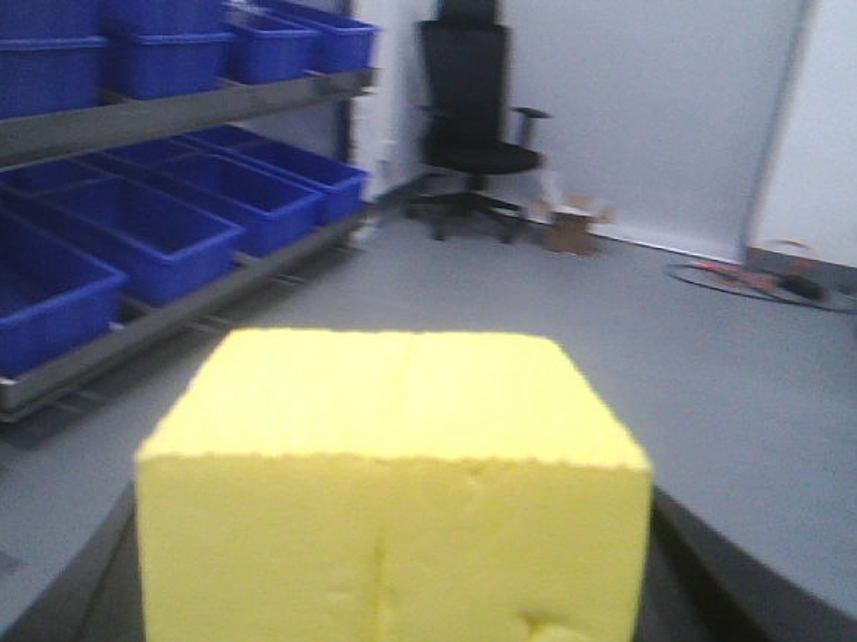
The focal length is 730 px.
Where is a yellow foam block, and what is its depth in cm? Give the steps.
Pixel: (394, 517)
Edges: (137, 518), (648, 518)
Size in the image = 648 - 137 = 511 px
Actual size ~ 5.5 cm
Distance from the camera = focal length * actual size / size in the image = 730 * 5.5 / 511 = 7.9 cm
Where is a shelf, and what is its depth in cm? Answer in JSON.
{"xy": [137, 124], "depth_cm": 177.8}
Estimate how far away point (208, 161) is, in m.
2.76
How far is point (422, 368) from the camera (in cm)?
9.5
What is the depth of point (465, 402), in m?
0.09
